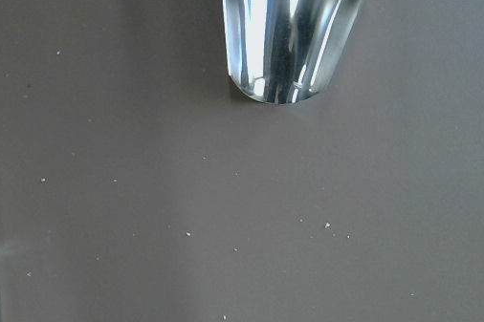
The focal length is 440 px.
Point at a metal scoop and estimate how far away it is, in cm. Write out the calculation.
Position in the image: (291, 12)
Opposite edges: (226, 33), (348, 33)
Size in pixels = 348 - 226 = 122 px
Real size ≈ 8.0 cm
Depth = focal length · real size / size in pixels = 440 · 8.0 / 122 = 28.9 cm
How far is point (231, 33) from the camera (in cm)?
29.4
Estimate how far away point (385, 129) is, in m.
0.316
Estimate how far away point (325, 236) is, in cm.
32.6
